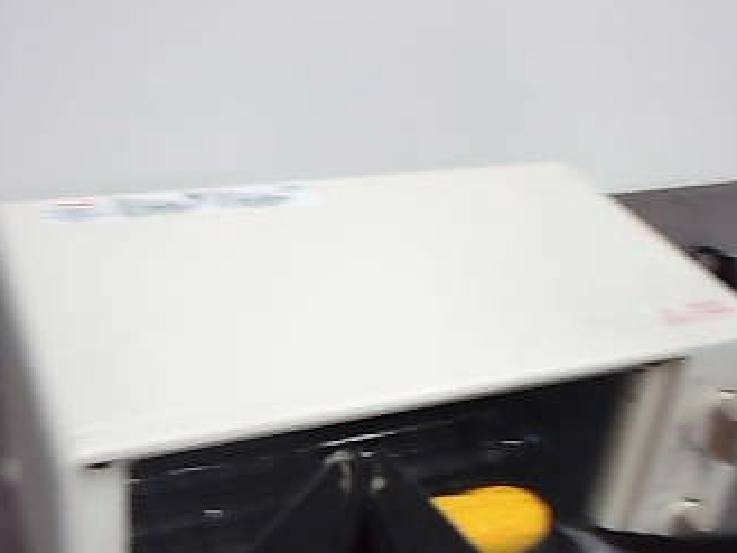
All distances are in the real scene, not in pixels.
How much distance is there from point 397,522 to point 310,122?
863mm

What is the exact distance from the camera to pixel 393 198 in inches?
23.42

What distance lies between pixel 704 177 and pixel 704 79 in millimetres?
135

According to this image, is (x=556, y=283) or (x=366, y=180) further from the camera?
(x=366, y=180)

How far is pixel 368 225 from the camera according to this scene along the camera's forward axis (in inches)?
22.03

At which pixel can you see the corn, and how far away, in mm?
[493,518], 523 mm

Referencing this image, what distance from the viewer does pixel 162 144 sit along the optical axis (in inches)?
35.56

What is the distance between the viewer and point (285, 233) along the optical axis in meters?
0.541

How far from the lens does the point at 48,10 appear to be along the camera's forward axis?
0.798 meters

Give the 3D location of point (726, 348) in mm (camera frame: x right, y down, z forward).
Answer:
(175, 35, 500)

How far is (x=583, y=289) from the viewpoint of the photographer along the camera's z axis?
1.706 feet

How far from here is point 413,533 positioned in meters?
0.104

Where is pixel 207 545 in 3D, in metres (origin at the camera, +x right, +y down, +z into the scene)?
(-0.091, 0.151, 0.571)

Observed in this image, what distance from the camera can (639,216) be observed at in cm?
109.7

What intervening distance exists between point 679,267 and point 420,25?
466 mm

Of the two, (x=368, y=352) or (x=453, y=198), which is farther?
(x=453, y=198)

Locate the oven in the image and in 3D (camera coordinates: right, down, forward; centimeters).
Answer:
[346,278], at (-1.1, 0.1, 50.7)

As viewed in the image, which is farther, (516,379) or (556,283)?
(556,283)

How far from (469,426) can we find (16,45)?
465 millimetres
